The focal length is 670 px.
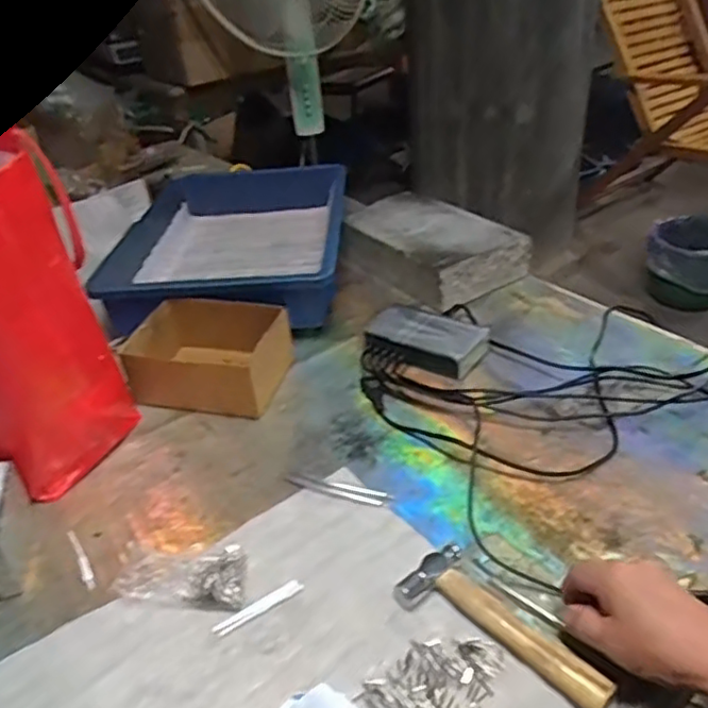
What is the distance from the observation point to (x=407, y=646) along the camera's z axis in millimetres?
477

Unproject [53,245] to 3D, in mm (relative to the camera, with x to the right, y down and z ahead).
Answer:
(-250, -91, 558)

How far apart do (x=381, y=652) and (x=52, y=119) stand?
115.5 centimetres

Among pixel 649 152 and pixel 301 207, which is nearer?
pixel 301 207

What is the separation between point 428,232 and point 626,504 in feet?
1.45

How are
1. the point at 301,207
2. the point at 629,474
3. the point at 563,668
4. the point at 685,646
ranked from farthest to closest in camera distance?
the point at 301,207, the point at 629,474, the point at 563,668, the point at 685,646

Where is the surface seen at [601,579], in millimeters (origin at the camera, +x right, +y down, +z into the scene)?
(160, 146, 433)

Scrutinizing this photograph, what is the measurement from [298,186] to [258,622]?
28.15 inches

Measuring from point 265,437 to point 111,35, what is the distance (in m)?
1.34

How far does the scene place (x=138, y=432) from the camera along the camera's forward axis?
687 mm

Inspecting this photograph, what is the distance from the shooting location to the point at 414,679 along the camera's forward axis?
457mm

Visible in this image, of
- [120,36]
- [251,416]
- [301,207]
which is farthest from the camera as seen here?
[120,36]

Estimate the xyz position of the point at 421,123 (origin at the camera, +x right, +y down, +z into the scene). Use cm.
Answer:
(17.1, -58.4, 170.4)

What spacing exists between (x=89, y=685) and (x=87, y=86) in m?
1.14

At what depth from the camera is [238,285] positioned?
75.7 cm

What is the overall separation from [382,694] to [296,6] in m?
1.18

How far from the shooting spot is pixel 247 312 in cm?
74.0

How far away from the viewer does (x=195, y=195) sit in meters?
1.06

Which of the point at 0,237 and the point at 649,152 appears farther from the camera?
the point at 649,152

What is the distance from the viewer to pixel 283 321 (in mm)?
714

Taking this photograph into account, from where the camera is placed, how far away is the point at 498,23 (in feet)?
4.49

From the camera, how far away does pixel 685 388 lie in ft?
2.16

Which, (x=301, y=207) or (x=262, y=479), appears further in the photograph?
(x=301, y=207)
